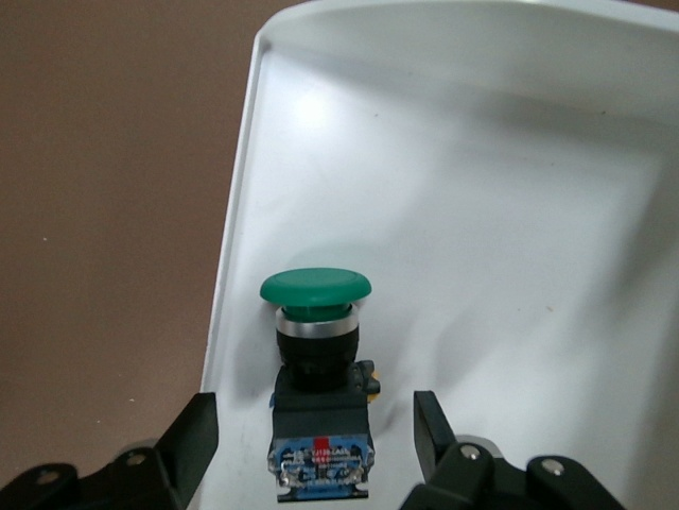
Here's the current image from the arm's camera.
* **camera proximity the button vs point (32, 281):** the button
